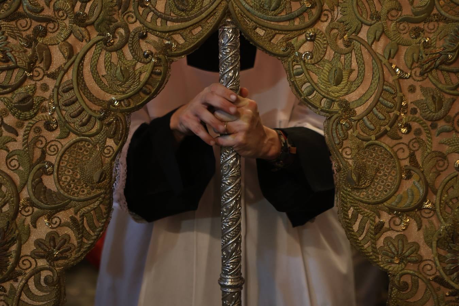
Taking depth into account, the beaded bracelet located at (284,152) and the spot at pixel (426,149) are 239 millimetres apart.
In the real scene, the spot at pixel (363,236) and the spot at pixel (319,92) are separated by 224 millimetres, point to point.
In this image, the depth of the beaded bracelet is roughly 1121 millimetres.
